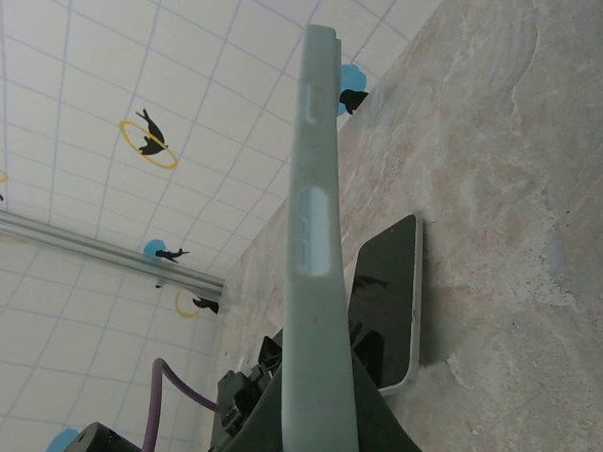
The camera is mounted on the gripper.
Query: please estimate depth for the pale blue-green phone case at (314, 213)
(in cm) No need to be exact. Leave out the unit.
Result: 8
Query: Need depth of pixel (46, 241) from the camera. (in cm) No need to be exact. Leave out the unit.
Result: 81
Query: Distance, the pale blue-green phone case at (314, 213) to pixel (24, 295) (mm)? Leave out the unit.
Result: 869
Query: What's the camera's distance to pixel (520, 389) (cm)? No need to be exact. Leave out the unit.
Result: 20
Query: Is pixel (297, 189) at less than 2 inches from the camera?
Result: No.
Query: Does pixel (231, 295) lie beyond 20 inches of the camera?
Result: Yes.
